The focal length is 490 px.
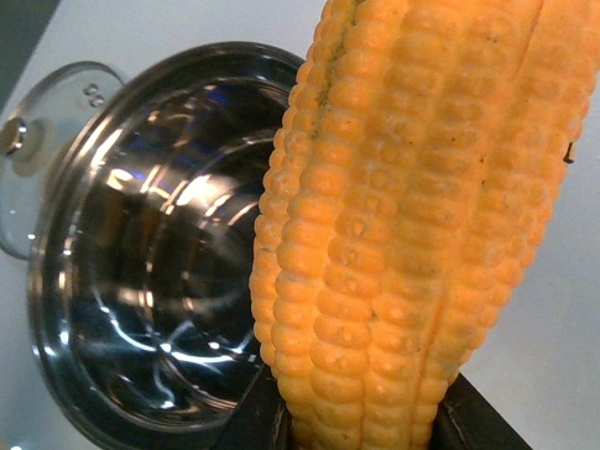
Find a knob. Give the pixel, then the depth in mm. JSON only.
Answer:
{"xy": [11, 135], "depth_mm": 538}

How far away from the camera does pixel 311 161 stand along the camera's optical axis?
7.5cm

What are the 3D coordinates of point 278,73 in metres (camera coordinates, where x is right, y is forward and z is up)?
(-0.012, 0.287, 0.087)

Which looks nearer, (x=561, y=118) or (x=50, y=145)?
(x=561, y=118)

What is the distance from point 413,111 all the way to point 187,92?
11.33 inches

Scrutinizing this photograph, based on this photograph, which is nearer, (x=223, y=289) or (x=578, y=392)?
(x=578, y=392)

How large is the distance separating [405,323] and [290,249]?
20 mm

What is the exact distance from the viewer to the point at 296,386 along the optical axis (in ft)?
0.242

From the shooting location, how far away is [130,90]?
340mm

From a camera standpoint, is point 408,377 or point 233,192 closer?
point 408,377

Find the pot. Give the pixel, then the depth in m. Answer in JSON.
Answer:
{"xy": [154, 276], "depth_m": 0.387}

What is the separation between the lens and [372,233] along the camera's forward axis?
2.76 inches

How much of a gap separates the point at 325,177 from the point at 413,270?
0.019 m

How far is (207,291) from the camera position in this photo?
390 mm

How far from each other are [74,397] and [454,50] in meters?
0.305

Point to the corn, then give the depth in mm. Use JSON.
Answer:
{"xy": [411, 213], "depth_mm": 69}

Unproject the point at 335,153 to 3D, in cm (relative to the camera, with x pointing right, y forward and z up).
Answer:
(0.5, 7.3, 1.0)

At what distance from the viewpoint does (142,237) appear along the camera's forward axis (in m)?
0.383

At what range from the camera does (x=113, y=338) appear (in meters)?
0.348

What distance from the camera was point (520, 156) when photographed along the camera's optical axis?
6.9 cm
